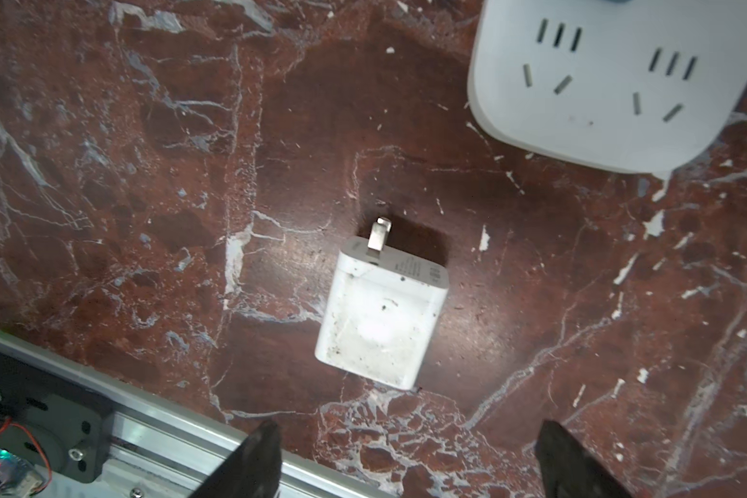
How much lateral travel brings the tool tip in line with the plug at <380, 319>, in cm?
Laterally, the plug at <380, 319> lies away from the gripper tips by 1.0 cm left.

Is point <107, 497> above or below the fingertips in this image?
In the image, point <107, 497> is below the fingertips.

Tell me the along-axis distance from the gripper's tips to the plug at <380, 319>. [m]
The forward offset of the plug at <380, 319> from the gripper's fingertips along the approach axis is 0.063 m.

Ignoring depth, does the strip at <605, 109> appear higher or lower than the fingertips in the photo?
In the photo, the strip at <605, 109> appears higher than the fingertips.

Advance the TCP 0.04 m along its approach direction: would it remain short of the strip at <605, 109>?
Yes

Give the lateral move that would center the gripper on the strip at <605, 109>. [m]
I need to move sideways to line up with the strip at <605, 109>, and the move is 0.078 m right.

